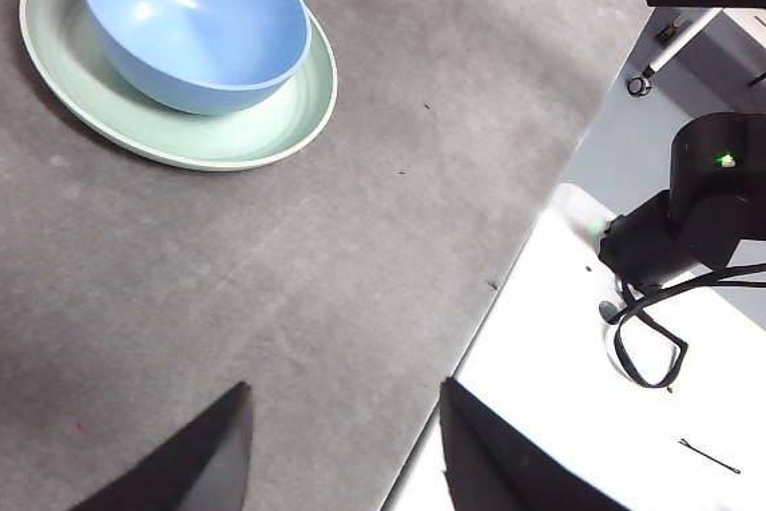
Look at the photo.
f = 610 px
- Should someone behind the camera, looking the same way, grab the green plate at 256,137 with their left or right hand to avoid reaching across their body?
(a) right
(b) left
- b
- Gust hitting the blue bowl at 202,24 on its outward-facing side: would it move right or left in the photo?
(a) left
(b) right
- b
